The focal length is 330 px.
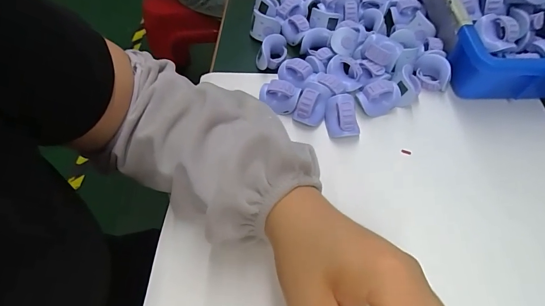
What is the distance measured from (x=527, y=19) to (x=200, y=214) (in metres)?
0.355

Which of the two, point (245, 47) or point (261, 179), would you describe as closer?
point (261, 179)

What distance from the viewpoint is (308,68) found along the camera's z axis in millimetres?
346

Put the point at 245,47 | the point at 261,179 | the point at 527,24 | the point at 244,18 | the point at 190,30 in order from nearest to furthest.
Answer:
1. the point at 261,179
2. the point at 527,24
3. the point at 244,18
4. the point at 245,47
5. the point at 190,30

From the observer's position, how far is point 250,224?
0.703 ft

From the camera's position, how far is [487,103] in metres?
0.345

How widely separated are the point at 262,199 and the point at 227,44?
0.695 meters

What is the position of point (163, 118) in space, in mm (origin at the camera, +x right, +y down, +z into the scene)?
(-85, -27, 260)

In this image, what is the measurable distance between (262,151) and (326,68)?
169 mm

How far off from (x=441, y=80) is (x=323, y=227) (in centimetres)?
24.8

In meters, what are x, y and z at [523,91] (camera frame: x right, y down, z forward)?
(0.247, -0.061, 0.328)

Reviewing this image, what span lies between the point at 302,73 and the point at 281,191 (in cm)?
17.6

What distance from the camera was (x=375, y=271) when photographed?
159 millimetres

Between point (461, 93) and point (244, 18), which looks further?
point (244, 18)

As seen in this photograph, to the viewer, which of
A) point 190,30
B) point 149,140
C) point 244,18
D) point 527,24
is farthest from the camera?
point 190,30

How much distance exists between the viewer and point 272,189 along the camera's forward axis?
20.7 centimetres

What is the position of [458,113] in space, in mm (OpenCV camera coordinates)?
(189, -40, 339)

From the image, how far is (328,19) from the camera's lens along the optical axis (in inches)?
15.50

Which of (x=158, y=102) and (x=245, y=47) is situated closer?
(x=158, y=102)

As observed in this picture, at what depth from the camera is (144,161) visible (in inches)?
10.77

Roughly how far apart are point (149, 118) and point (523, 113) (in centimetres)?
35.5

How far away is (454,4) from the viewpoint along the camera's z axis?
32.3 cm

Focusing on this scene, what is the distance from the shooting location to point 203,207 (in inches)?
10.29
